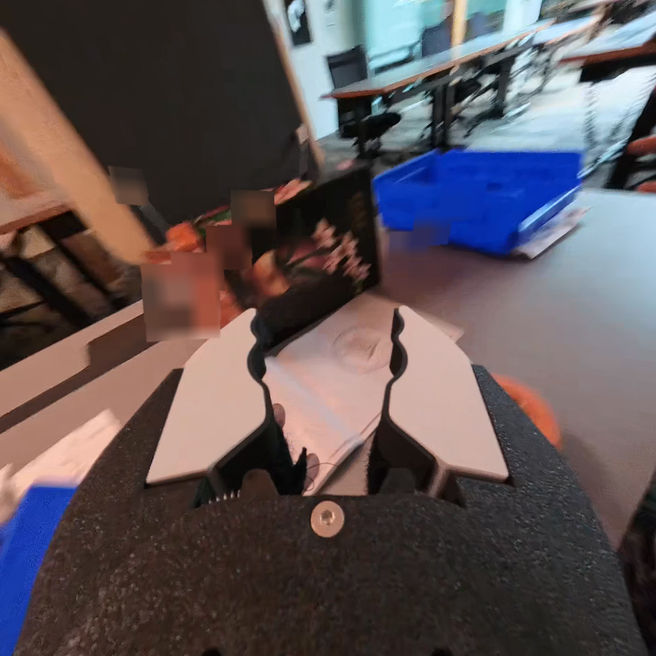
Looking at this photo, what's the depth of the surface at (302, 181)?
1.1 ft.

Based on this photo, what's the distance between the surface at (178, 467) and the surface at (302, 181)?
1.2 ft.

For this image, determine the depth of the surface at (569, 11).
11.8 ft.

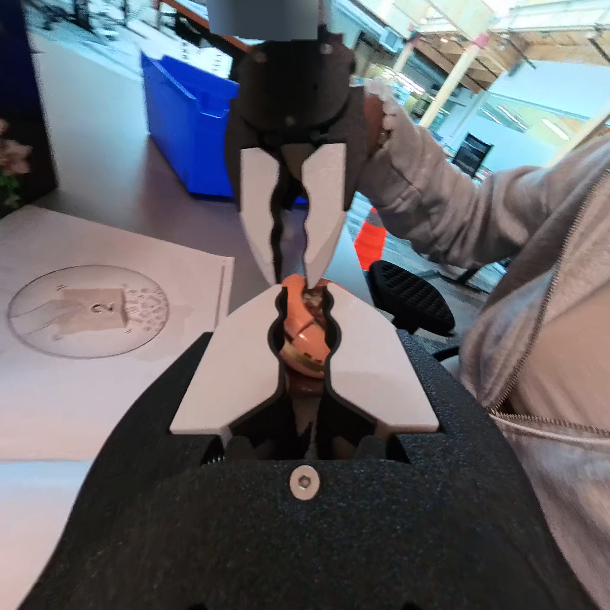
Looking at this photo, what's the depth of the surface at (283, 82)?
0.5 ft.

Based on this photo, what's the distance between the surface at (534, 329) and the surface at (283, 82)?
0.8 ft.

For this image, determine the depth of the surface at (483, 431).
0.2 ft.

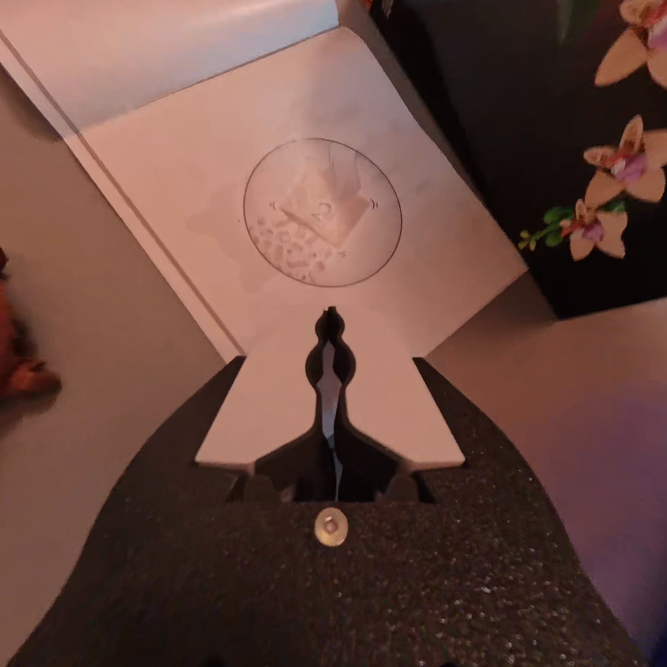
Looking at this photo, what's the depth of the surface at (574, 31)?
0.4 ft.

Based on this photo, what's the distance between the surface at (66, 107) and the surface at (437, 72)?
0.6 ft.

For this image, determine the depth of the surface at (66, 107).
0.4 ft.

